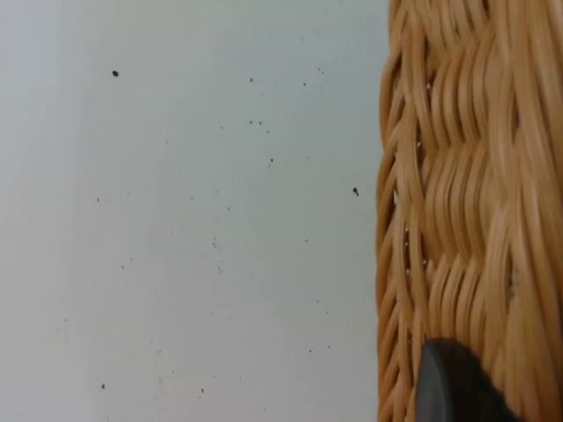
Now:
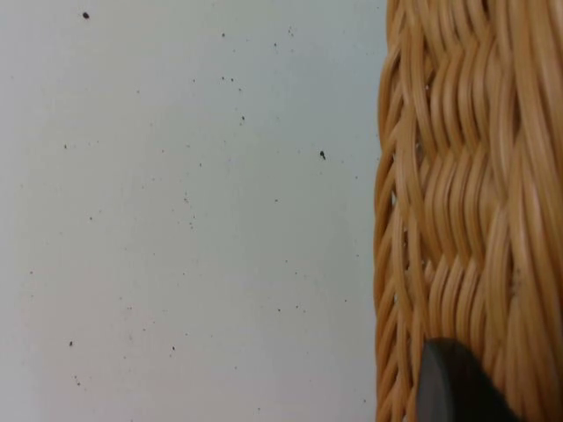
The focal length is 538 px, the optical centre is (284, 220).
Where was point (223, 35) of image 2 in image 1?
[251, 77]
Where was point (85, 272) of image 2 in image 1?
[117, 318]
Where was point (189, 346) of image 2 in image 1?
[218, 388]
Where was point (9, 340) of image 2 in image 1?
[45, 384]
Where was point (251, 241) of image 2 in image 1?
[280, 281]
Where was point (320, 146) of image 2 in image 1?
[353, 181]
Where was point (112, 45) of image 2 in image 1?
[142, 95]
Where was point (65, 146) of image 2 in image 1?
[97, 196]
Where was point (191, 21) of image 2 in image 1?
[219, 65]
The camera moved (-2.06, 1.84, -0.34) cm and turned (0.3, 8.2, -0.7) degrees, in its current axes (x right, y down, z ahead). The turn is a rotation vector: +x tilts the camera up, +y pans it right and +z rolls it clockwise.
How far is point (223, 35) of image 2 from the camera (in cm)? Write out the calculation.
In image 1: (251, 77)
Lens distortion: small
With the camera's turn undone = (251, 77) rotated by (-0.3, -8.2, 0.7) degrees = (174, 76)
Shift in x = 174 - 223 = -49 px
Pixels from centre = 174 - 284 = -110 px
Depth = (focal length × move right - pixels from centre × move ahead) / shift = (538 × (-2.06) - (-110) × (-0.34)) / (-49) = (-1108.28 - 37.4) / (-49) = -1145.68 / (-49) = 23.4 cm
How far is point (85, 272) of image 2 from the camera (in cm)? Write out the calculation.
In image 1: (117, 318)
Lens distortion: small
With the camera's turn undone = (117, 318) rotated by (-0.3, -8.2, 0.7) degrees = (26, 324)
Shift in x = 26 - 85 = -59 px
Pixels from centre = 26 - 284 = -258 px
Depth = (focal length × move right - pixels from centre × move ahead) / shift = (538 × (-2.06) - (-258) × (-0.34)) / (-59) = (-1108.28 - 87.72) / (-59) = -1196 / (-59) = 20.3 cm
